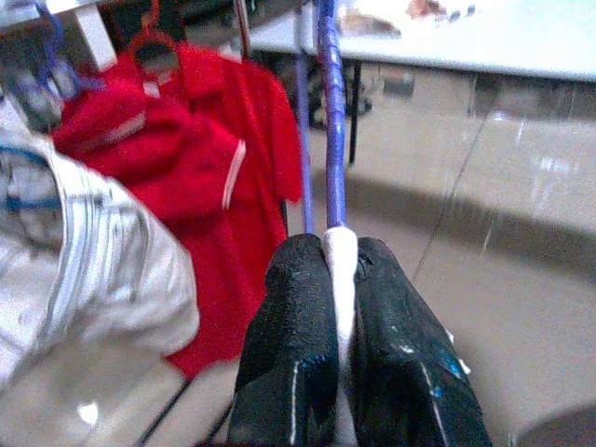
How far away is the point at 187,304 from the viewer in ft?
1.895

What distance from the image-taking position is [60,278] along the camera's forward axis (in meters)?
0.392

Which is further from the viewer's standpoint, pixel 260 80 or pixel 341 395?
pixel 260 80

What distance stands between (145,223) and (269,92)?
31.9cm

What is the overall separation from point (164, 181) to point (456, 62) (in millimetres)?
613

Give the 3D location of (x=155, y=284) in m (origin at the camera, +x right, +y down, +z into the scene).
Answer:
(-0.193, 0.078, 0.499)

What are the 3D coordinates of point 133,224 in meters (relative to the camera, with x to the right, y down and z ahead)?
(-0.197, -0.001, 0.443)

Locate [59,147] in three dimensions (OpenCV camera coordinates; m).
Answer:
(-0.306, -0.099, 0.474)

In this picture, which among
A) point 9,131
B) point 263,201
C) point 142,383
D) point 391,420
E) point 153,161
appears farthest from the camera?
point 142,383

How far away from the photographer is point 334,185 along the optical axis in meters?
0.097

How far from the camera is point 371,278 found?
0.248ft

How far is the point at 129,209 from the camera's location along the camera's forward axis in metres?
0.440

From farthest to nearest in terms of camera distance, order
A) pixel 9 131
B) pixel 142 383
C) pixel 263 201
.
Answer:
pixel 142 383 > pixel 263 201 > pixel 9 131

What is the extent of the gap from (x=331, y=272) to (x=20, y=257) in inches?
21.81

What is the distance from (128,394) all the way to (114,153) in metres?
0.802

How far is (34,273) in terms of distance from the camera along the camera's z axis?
47.9cm

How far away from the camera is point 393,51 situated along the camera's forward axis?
819 millimetres

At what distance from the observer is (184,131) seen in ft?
1.735

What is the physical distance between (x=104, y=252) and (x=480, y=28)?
931mm

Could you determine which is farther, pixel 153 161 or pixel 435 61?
pixel 435 61

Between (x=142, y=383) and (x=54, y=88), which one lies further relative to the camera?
(x=142, y=383)

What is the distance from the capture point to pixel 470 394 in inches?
2.37
